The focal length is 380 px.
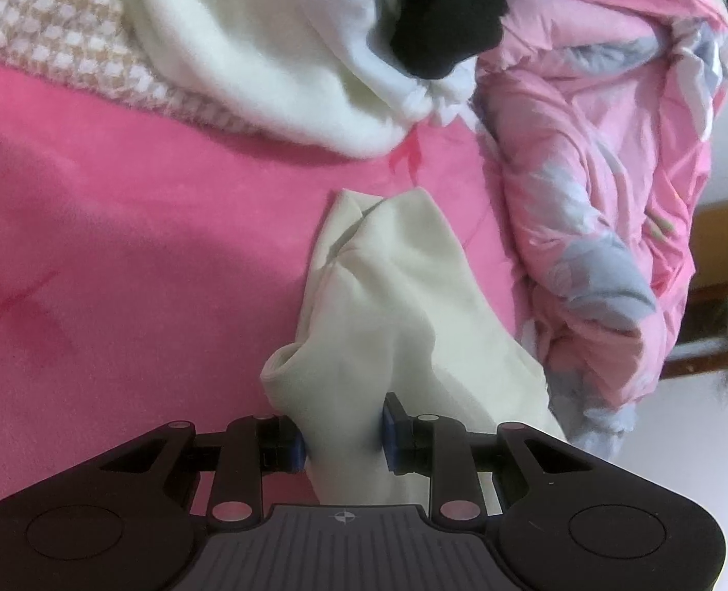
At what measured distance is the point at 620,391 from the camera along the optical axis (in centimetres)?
36.3

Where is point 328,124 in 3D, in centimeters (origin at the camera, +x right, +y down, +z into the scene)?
(-1.8, -9.1, 18.8)

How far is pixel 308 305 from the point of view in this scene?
0.644ft

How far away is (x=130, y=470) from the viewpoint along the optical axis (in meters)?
0.07

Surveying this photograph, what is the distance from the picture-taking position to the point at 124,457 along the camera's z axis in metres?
0.07

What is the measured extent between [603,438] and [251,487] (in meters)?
0.58

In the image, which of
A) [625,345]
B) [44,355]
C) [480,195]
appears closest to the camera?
[44,355]

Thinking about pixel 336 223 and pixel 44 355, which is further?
pixel 336 223

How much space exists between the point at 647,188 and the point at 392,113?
619 mm

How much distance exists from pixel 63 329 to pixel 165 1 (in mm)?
145

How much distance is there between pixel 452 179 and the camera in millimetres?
387

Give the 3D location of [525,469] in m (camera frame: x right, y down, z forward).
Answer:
(0.034, 0.036, 0.069)

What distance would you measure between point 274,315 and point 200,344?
0.04 metres

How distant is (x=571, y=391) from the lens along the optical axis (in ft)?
1.55

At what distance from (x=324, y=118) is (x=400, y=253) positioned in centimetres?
9.7

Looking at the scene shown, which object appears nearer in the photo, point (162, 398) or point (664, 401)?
point (162, 398)

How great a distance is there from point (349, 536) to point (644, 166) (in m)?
0.76

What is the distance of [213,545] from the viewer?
0.05m

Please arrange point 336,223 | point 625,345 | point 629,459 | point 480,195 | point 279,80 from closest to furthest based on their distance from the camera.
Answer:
1. point 279,80
2. point 336,223
3. point 625,345
4. point 480,195
5. point 629,459

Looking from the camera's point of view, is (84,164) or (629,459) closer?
(84,164)

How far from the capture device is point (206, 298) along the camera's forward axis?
0.16 m

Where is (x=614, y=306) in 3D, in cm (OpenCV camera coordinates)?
(27.4, 1.1, 35.4)

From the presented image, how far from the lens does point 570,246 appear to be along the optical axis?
0.40m
